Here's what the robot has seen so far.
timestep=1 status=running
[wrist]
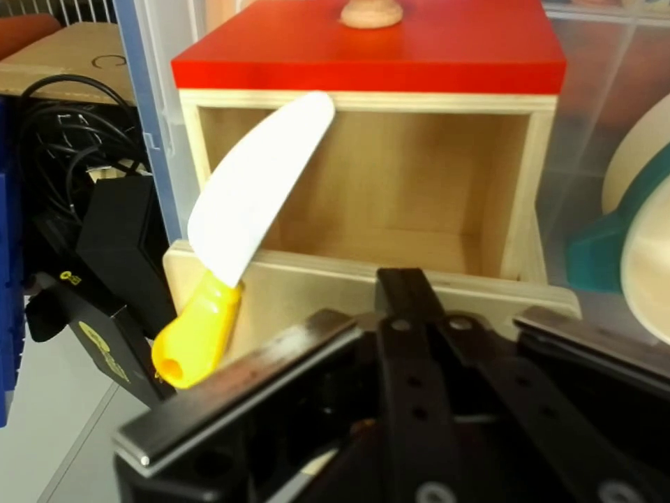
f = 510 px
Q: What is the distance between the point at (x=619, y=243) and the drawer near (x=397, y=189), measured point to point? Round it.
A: 0.10 m
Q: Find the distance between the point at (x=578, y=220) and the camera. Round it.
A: 0.27 m
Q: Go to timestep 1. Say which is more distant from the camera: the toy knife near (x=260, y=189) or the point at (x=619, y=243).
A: the point at (x=619, y=243)
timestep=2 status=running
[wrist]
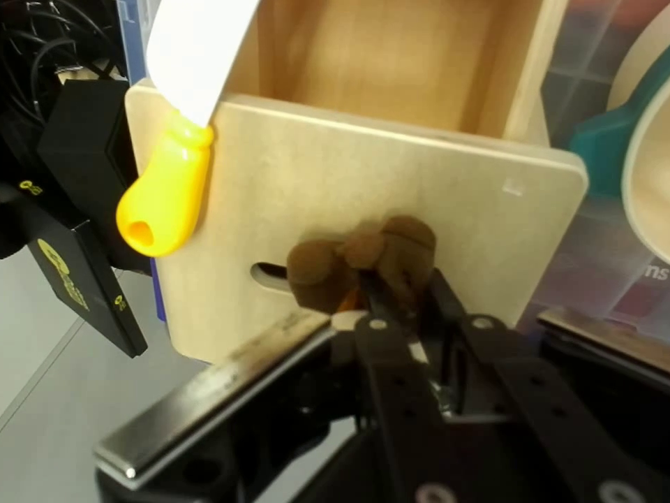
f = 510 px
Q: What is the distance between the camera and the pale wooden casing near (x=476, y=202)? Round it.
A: 0.16 m
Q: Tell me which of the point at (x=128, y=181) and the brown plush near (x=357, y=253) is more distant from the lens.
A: the point at (x=128, y=181)
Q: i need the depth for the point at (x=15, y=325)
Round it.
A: 1.14 m
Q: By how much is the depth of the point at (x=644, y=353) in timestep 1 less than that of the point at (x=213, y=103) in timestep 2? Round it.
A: 0.04 m
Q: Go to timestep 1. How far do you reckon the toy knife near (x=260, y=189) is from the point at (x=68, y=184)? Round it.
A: 0.37 m
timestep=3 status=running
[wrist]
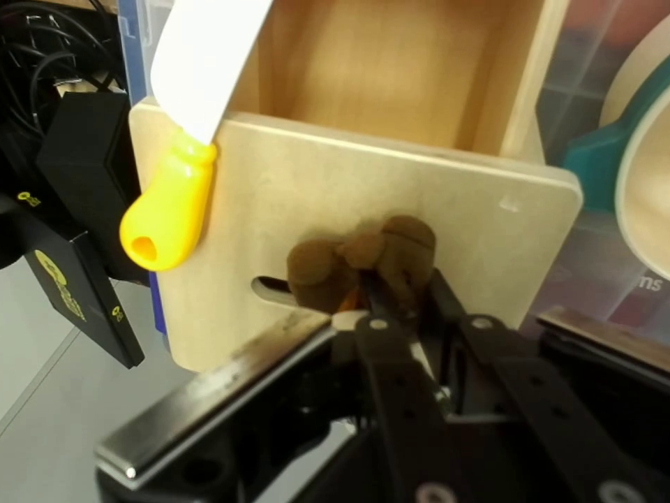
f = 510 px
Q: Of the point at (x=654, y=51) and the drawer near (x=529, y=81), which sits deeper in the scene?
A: the point at (x=654, y=51)
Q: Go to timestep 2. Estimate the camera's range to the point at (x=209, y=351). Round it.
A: 0.26 m
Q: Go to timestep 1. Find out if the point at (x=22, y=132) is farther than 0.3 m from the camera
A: yes
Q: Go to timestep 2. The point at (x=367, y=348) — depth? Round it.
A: 0.11 m
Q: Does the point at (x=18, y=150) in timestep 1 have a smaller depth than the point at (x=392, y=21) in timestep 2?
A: no
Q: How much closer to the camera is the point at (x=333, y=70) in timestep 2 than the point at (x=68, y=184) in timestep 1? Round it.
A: 0.20 m
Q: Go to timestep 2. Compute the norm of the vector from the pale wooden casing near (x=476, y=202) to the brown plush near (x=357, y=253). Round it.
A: 0.04 m
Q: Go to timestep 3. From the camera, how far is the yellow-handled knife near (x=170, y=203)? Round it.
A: 0.17 m
